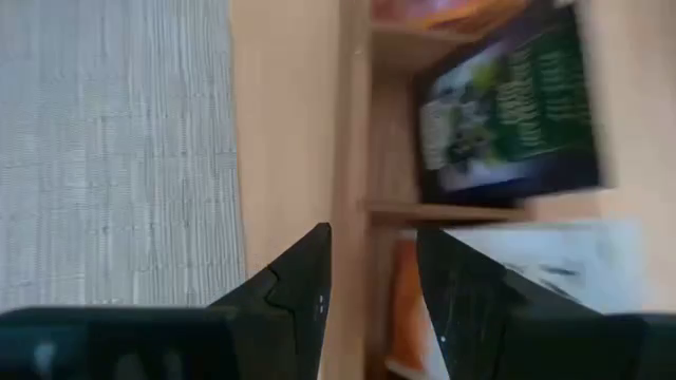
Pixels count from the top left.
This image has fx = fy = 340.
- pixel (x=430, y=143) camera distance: 169 mm
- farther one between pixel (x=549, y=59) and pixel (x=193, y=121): Pixel (x=193, y=121)
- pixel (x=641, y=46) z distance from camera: 218 mm
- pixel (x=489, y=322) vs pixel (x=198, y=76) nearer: Pixel (x=489, y=322)
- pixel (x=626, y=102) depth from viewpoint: 209 mm
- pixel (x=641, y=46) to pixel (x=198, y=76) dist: 271 mm
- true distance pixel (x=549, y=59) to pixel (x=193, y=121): 153 mm
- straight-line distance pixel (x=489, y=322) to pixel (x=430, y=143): 115 mm
